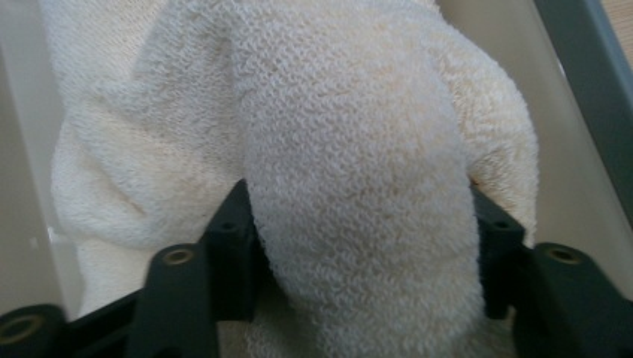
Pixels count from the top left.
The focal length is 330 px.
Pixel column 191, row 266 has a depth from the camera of sixty-six millimetres.
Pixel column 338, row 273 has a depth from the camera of seventy-one millimetres.
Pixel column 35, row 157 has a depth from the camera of one hundred thirty-nine millimetres.
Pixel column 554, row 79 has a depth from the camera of one hundred seventy-nine millimetres.
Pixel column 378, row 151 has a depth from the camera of sixty-nine millimetres.
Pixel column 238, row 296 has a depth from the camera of seventy-five millimetres.
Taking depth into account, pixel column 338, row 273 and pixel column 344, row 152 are twenty-six millimetres apart.
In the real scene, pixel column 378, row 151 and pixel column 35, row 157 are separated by one hundred fifty-two millimetres, point to point.
